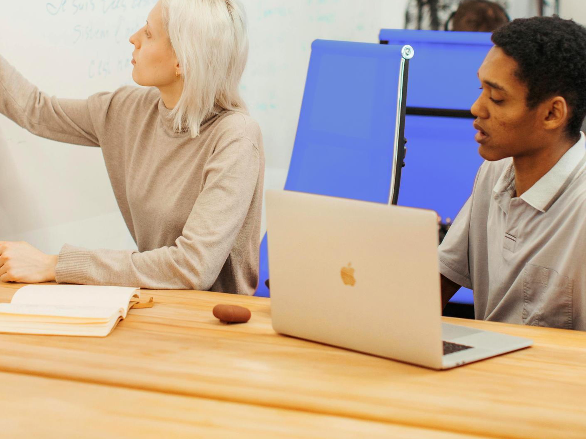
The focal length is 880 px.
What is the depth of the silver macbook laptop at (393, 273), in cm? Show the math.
Opposite edges: (271, 303), (531, 340)
Real size ≈ 38.2 cm
Size in the image = √((531 − 271)² + (340 − 303)²) = 263 px
Depth = focal length × real size ÷ size in the image = 880 × 38.2 ÷ 263 = 127.8 cm
